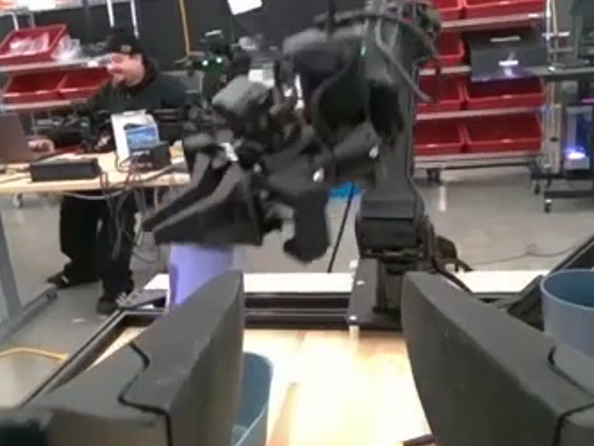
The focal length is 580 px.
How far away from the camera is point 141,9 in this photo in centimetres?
478.4

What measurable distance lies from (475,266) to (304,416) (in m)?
2.699

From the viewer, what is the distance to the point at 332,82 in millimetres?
452

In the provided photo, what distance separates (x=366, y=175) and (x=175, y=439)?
45.4 centimetres

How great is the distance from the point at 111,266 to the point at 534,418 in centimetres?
313.3

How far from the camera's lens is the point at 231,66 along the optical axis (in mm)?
2278

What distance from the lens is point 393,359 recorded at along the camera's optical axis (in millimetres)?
652

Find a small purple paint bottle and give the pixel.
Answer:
(200, 266)

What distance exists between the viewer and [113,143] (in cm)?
267.9

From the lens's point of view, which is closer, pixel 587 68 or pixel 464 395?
pixel 464 395

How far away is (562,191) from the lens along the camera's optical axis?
398.3cm

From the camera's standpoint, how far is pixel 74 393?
0.206 feet

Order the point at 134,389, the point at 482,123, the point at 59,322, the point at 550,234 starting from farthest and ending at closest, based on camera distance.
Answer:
the point at 482,123 > the point at 550,234 > the point at 59,322 > the point at 134,389

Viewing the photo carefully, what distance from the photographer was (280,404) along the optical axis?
59.0 cm

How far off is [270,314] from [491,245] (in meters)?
2.841

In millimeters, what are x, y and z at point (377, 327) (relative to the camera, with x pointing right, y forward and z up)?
(96, 706, -125)

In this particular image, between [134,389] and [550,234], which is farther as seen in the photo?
[550,234]

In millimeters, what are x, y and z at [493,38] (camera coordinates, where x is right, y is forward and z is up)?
(1384, 4079, 1306)
